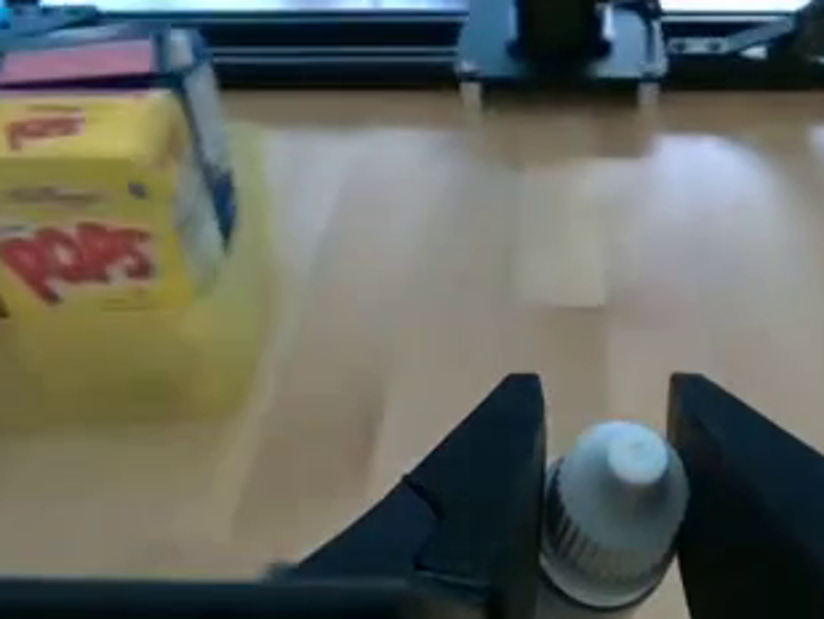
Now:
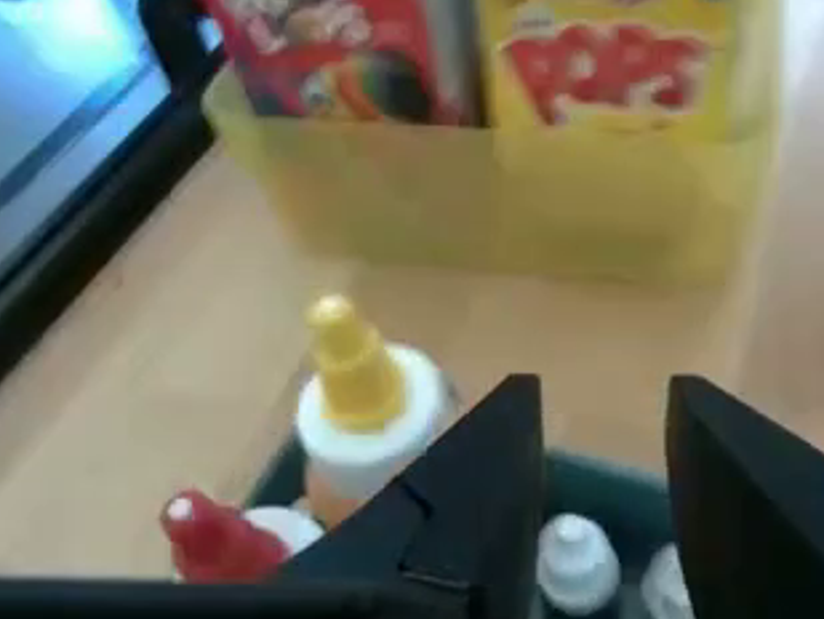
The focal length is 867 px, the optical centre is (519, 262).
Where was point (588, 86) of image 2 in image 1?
[73, 270]
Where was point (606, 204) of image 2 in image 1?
[110, 361]
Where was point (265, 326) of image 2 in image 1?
out of view
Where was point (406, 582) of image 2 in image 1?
on the gripper
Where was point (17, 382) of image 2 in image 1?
out of view
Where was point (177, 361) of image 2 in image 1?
out of view
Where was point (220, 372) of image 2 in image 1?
out of view
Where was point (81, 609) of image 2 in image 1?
on the gripper
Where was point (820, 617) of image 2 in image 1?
on the gripper
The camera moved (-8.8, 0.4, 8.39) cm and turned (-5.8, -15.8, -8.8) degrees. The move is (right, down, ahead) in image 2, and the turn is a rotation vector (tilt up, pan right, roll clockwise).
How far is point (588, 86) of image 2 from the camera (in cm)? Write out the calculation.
In image 1: (73, 270)
Lens distortion: small
Without the rotation = (73, 270) rotated by (5.8, 15.8, 8.8) degrees = (351, 140)
Parallax in x = 351 - 588 = -237 px
Pixels from centre = 351 - 519 = -168 px
Depth = (focal length * move right - pixels from centre * move ahead) / parallax = (867 * (-8.8) - (-168) * 8.39) / (-237) = (-7629.6 - (-1409.52)) / (-237) = -6220.08 / (-237) = 26.2 cm
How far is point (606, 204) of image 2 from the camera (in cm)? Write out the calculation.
In image 1: (110, 361)
Lens distortion: small
Without the rotation = (110, 361) rotated by (5.8, 15.8, 8.8) degrees = (372, 227)
Parallax in x = 372 - 606 = -234 px
Pixels from centre = 372 - 519 = -147 px
Depth = (focal length * move right - pixels from centre * move ahead) / parallax = (867 * (-8.8) - (-147) * 8.39) / (-234) = (-7629.6 - (-1233.33)) / (-234) = -6396.27 / (-234) = 27.3 cm
